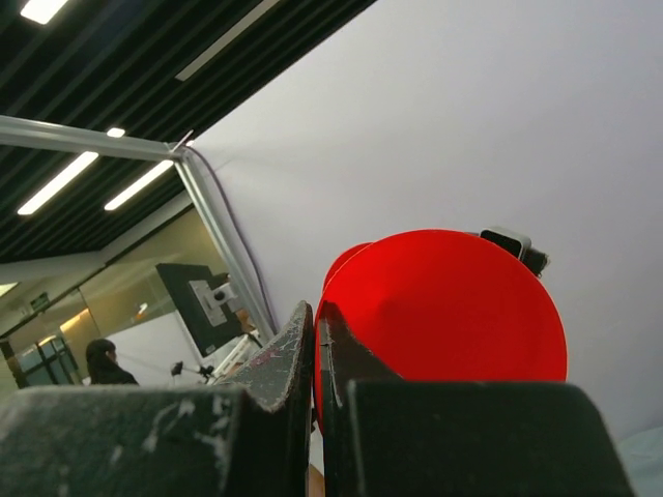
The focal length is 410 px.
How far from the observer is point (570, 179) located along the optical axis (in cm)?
68.2

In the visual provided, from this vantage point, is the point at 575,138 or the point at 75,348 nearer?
the point at 575,138

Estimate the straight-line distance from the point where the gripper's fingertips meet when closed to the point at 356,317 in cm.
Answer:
1.4

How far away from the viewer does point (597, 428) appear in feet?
0.11

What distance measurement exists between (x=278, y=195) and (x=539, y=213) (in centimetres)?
51.6

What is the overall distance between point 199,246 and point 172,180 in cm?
71.8

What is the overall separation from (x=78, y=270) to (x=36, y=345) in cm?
145.2

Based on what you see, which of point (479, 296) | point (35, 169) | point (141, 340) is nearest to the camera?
point (479, 296)

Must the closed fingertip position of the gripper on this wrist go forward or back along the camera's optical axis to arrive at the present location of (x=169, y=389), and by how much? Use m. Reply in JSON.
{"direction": "back", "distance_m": 0.116}

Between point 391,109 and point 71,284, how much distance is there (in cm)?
515.4

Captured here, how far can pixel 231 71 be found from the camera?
2817 millimetres

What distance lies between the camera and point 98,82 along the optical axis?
7.351 ft

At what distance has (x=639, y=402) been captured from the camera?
687 mm

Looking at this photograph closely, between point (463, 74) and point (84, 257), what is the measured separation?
495.0 cm

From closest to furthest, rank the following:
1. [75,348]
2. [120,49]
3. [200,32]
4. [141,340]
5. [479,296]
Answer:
[479,296] → [120,49] → [200,32] → [141,340] → [75,348]

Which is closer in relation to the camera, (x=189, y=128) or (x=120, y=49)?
(x=120, y=49)

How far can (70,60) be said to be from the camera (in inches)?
79.54

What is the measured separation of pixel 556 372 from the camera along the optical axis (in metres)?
0.14

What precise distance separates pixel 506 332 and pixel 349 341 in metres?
0.07

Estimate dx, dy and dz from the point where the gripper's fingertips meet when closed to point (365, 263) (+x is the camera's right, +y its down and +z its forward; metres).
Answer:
(0.016, -0.016, 0.004)

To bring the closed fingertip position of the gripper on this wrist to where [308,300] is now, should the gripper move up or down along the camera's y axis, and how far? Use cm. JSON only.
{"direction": "down", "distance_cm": 8.7}

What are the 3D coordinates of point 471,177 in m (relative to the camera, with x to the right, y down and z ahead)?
(0.256, -0.136, 0.738)

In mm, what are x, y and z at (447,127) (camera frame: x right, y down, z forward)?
(213, -228, 744)

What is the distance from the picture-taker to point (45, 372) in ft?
16.46

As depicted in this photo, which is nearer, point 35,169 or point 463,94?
point 463,94

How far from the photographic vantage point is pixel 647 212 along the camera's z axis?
64.9 centimetres

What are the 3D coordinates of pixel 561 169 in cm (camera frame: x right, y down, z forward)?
(39.2, -14.1, 68.4)
